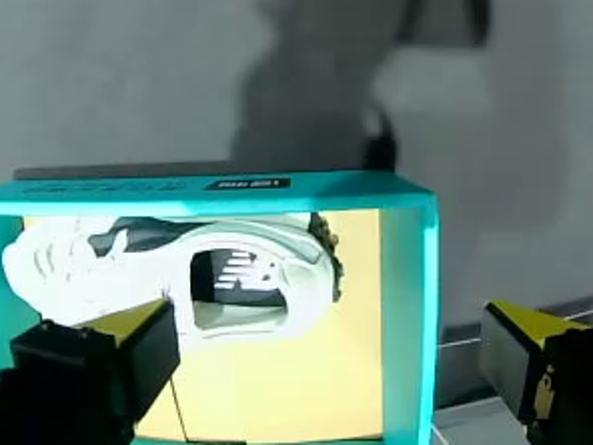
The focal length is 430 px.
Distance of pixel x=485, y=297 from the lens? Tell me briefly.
The range from the camera to pixel x=485, y=297 is 38.6 cm.
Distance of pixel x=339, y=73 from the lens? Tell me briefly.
The range from the camera to pixel x=339, y=73 is 34.0 cm.
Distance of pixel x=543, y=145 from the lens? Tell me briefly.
The range from the camera to pixel x=543, y=145 is 35.2 cm.
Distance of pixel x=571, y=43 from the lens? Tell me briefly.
The range from the camera to pixel x=571, y=43 is 32.8 cm.
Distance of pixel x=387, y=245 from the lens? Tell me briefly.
The range from the camera to pixel x=387, y=245 is 33.7 cm.
